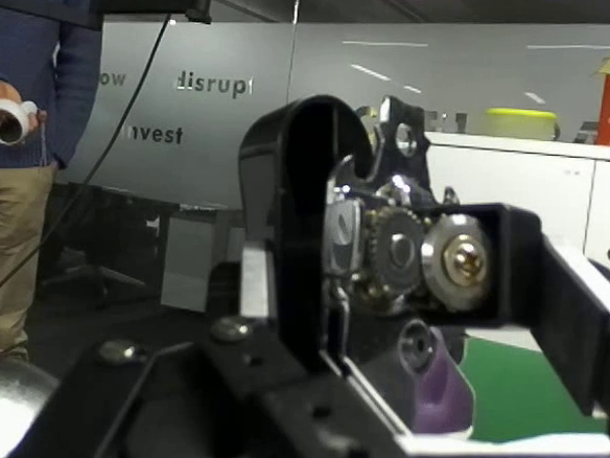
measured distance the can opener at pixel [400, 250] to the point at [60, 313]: 418.4 cm.
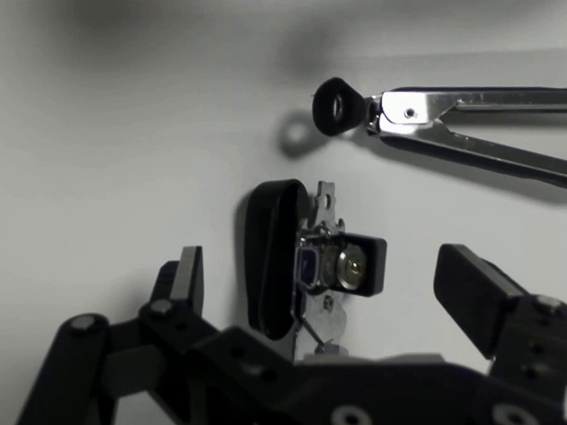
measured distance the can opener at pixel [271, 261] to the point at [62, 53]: 13.4 cm.
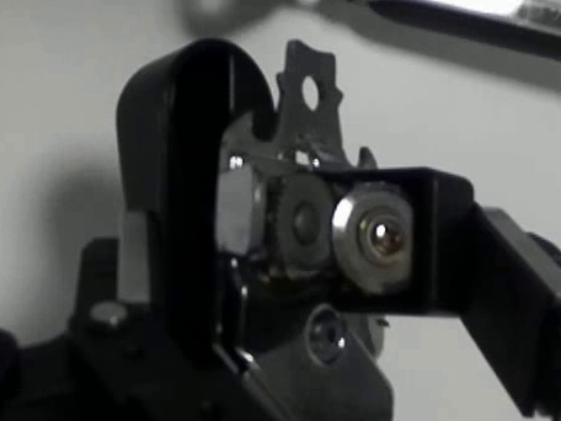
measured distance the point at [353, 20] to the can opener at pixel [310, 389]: 10.7 cm.
